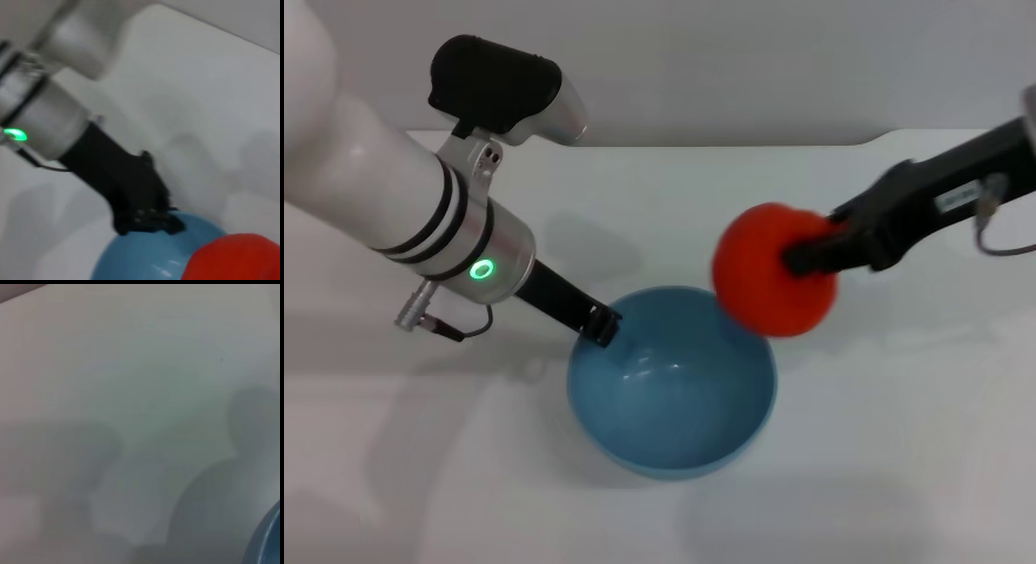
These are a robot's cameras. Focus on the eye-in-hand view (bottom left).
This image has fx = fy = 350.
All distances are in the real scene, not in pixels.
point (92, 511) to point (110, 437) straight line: 5.9 centimetres.
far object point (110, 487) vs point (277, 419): Point (277, 419).
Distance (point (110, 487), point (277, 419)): 15.9 centimetres.
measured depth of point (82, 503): 25.5 centimetres.
